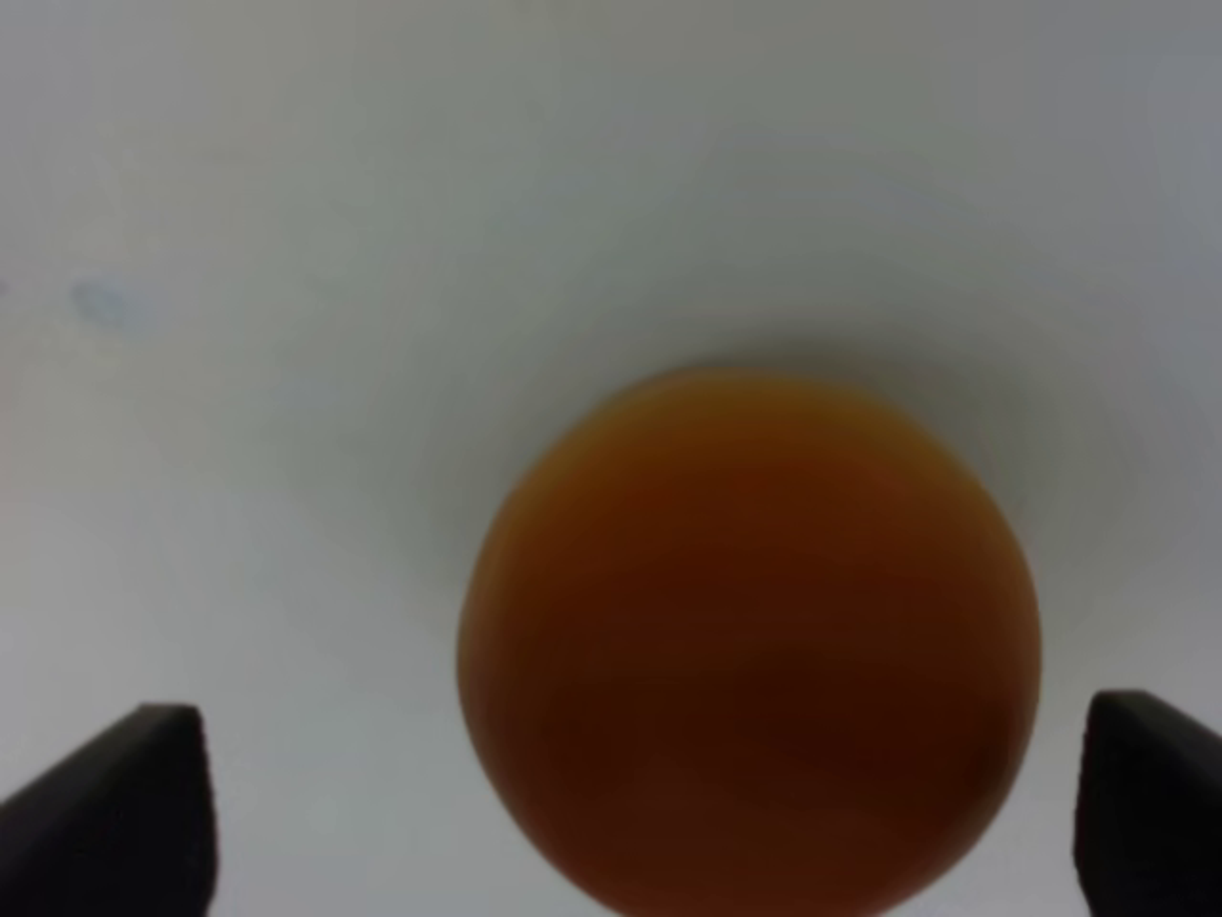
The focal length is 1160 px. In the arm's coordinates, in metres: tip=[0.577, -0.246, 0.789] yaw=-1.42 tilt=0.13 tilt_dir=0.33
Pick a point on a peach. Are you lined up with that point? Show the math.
Peach: pixel (751, 640)
Going straight down, the gripper lands at: (634, 668)
Offset right in the picture ≈ 0.013 m
Offset up in the picture ≈ 0.004 m
Picture right, in the arm's axes = (cos(yaw), sin(yaw)) = (cos(-1.42), sin(-1.42)) = (0.150, -0.989)
Picture up, in the arm's axes = (-sin(yaw), cos(yaw)) = (0.989, 0.150)
Move = offset right * picture right + offset up * picture up = 0.013 * (0.150, -0.989) + 0.004 * (0.989, 0.150) = (0.006, -0.012) m
Target = tip + move = (0.577, -0.246) + (0.006, -0.012) = (0.583, -0.258) m
Distance to move = sqrt(0.006^2 + (-0.012)^2) = 0.013 m
Lined up (within 0.02 m)? 0.013 < 0.02, so yes
